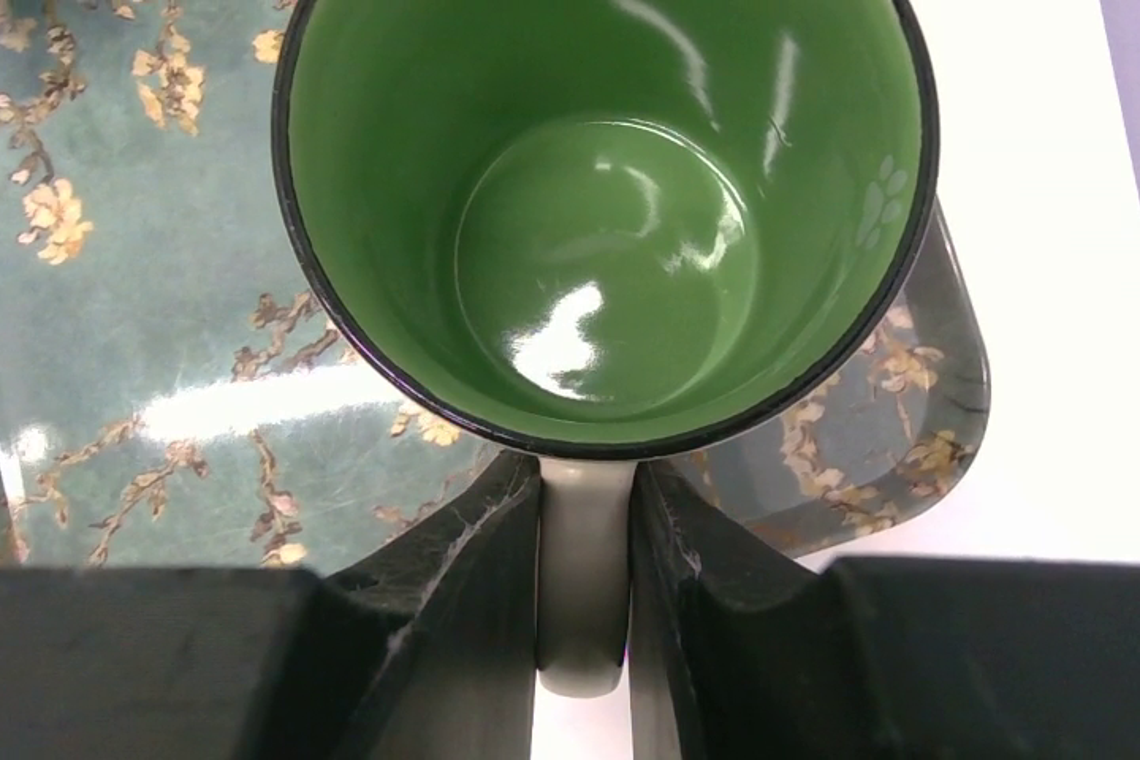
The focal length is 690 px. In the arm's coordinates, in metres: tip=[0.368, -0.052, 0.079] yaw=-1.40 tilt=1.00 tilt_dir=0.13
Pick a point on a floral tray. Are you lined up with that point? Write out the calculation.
Floral tray: at (121, 317)
Where the gripper would land if lowered vertically: (585, 460)
Error right in the picture ≈ -0.138 m
Error up in the picture ≈ 0.042 m
Picture right, in the arm's axes = (cos(yaw), sin(yaw)) = (cos(-1.40), sin(-1.40)) = (0.170, -0.985)
Picture up, in the arm's axes = (-sin(yaw), cos(yaw)) = (0.985, 0.170)
Move = error right × picture right + error up × picture up = -0.138 × (0.170, -0.985) + 0.042 × (0.985, 0.170) = (0.018, 0.143) m
New position = tip + move = (0.368, -0.052) + (0.018, 0.143) = (0.386, 0.091) m
Distance to move = √(0.018² + 0.143²) = 0.144 m
Lined up (within 0.02 m)? 0.144 ≥ 0.02, so no
